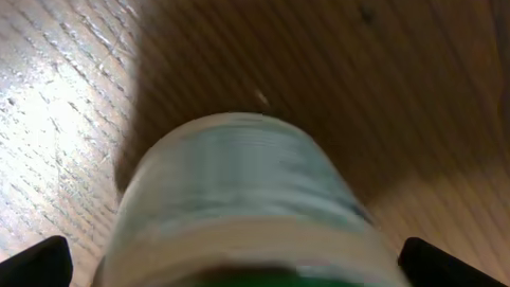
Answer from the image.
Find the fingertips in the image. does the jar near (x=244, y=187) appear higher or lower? higher
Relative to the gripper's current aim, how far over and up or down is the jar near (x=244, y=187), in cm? right 0.4, then up 2.8
